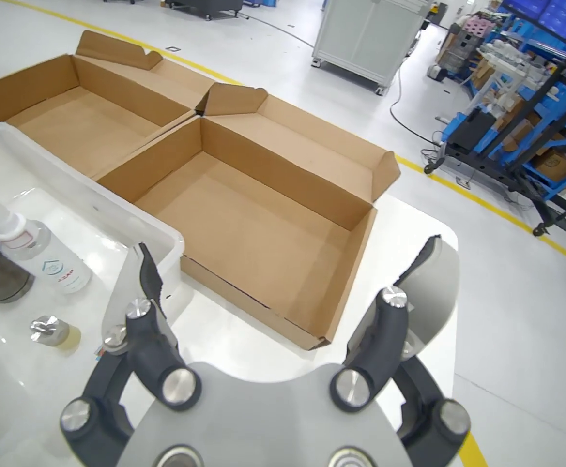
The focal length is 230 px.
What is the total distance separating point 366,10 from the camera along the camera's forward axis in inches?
71.88

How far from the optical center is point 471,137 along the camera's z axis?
1.530m

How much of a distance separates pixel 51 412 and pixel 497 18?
5.036 m

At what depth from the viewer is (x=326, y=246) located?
36.7 cm

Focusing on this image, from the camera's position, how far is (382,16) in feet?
5.944

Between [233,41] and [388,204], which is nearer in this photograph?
[388,204]

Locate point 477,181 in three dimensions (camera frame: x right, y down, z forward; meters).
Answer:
(1.524, -0.408, 1.767)

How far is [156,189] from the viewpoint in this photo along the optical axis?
351 mm

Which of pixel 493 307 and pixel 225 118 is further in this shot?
pixel 493 307

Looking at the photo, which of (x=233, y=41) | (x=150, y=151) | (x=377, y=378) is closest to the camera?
(x=377, y=378)

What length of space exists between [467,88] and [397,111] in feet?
6.909

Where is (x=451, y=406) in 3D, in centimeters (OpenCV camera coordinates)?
(5.1, 5.3, 6.7)

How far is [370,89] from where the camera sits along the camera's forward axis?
232.4 cm

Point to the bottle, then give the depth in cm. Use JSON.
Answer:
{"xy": [38, 253], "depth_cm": 18.5}

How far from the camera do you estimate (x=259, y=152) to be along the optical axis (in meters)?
0.372

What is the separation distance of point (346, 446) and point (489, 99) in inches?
110.05

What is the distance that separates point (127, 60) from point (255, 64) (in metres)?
1.984

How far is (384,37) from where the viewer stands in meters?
1.912

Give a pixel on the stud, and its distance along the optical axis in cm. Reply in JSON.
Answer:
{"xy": [52, 330], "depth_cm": 19.5}
